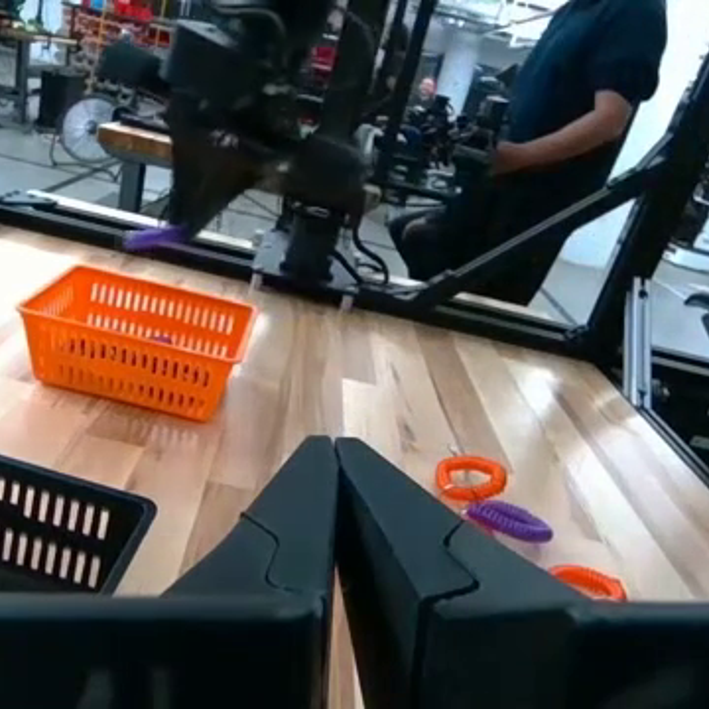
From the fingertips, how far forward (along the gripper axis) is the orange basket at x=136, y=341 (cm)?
30.0
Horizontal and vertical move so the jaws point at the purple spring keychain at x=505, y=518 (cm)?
12.7 to the right / 17.3 down
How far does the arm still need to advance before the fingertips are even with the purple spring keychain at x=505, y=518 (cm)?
24.4
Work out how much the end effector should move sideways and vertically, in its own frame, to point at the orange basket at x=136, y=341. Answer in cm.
10.8 to the left / 7.5 down
